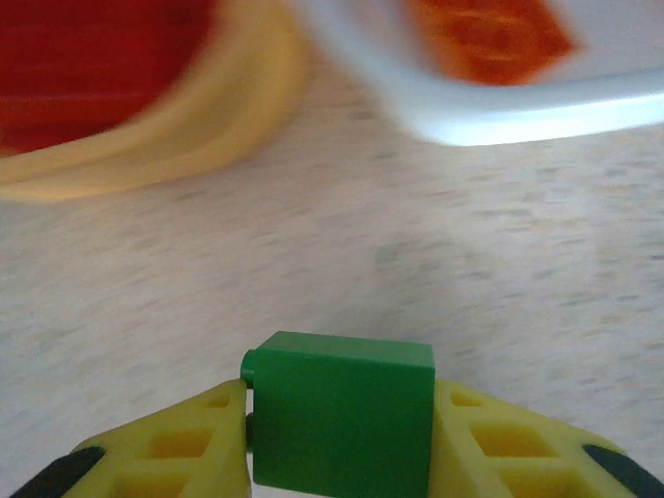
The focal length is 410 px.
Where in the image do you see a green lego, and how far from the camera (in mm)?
(342, 416), 82 mm

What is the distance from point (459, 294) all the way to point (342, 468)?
78mm

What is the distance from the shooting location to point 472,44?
0.124 meters

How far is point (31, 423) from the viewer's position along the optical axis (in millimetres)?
173

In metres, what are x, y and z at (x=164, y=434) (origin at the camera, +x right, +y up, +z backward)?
(-0.030, -0.032, -0.070)

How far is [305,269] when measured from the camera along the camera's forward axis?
0.500ft

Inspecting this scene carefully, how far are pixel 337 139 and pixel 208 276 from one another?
73 mm

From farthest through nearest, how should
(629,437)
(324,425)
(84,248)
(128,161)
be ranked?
(84,248) > (629,437) > (128,161) > (324,425)

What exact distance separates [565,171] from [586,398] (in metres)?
0.076

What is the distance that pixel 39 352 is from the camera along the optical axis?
0.568 ft

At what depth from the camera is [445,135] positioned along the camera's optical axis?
14.3cm

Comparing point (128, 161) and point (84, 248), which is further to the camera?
point (84, 248)

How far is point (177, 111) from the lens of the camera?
0.300ft

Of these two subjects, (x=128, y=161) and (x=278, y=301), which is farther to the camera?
(x=278, y=301)

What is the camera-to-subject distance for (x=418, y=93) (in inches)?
5.63

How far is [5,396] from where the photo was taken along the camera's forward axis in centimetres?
17.6

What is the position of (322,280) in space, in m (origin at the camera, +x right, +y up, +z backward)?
(-0.004, -0.010, -0.151)

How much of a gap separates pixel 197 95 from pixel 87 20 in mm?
64
